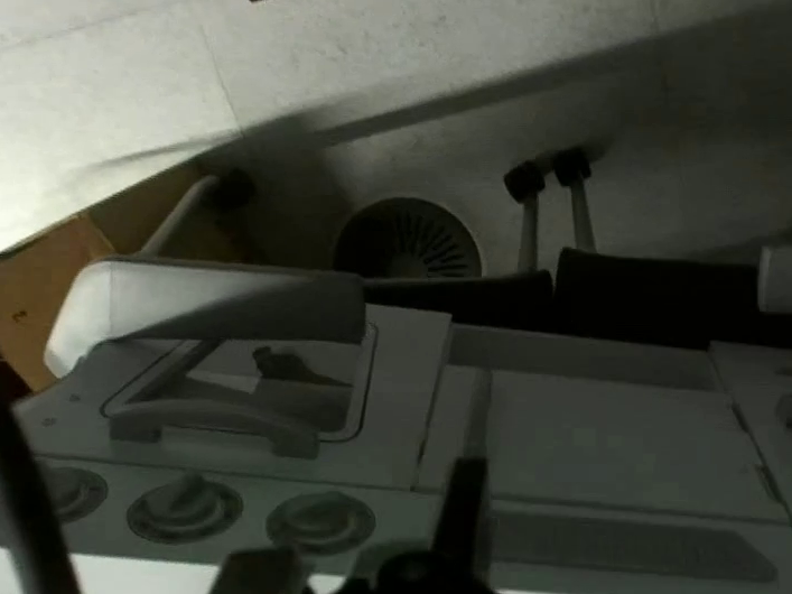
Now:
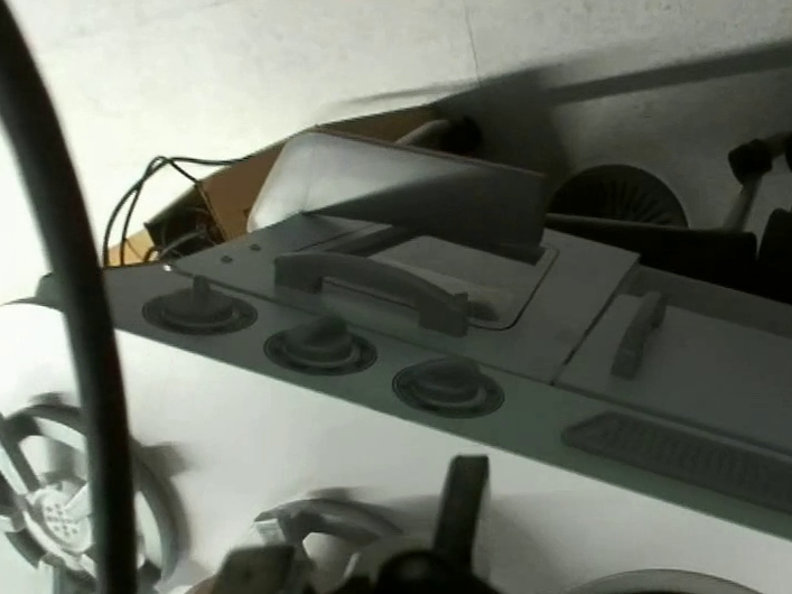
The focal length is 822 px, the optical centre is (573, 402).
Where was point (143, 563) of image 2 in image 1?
out of view
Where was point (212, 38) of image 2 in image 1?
out of view
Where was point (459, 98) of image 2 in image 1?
[223, 149]
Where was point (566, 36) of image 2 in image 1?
[323, 79]
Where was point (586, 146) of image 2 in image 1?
[363, 183]
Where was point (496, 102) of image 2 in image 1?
[263, 150]
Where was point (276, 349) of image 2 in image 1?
[140, 522]
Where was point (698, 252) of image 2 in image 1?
[502, 300]
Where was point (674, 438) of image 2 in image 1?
[533, 521]
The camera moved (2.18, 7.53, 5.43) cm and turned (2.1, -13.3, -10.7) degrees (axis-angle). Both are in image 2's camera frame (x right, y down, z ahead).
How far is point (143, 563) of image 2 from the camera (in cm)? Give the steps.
In image 1: out of view, so can't triangulate
Depth ≈ 47.0 cm
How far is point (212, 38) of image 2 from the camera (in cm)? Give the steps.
In image 1: out of view, so can't triangulate
Depth ≈ 136.8 cm
